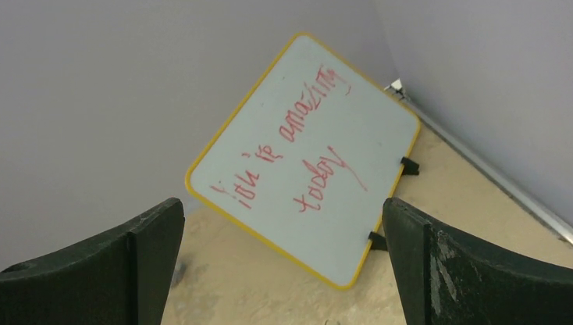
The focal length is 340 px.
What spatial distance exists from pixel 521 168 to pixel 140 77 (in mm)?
651

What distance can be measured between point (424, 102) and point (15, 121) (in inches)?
31.61

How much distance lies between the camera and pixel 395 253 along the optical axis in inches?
5.23

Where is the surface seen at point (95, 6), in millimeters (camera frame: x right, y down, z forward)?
(-317, -258, 562)

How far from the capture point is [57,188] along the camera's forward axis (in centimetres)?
73.0

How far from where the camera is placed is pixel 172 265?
134 millimetres

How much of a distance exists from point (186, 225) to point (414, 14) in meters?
0.62

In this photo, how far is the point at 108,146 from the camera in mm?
705

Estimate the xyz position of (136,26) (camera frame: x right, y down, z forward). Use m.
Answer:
(-0.263, -0.237, 0.594)

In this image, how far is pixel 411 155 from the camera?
607mm

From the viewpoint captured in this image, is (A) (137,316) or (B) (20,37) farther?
(B) (20,37)

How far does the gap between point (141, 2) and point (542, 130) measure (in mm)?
618

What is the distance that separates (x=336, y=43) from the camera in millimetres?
703

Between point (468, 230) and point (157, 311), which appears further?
point (468, 230)

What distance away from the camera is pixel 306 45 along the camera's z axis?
0.58m

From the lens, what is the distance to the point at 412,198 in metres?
0.55

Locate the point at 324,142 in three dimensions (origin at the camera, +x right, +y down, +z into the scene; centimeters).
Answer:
(5.9, -3.1, 53.0)

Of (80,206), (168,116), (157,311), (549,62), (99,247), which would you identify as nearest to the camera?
(99,247)

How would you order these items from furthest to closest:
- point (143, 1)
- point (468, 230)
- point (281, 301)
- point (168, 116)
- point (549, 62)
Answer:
point (168, 116) → point (143, 1) → point (281, 301) → point (468, 230) → point (549, 62)

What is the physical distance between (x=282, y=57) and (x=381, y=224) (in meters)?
0.31

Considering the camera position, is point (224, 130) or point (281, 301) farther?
point (281, 301)

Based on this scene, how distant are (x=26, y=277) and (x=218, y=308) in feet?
1.87

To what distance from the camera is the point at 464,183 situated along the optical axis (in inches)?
20.55
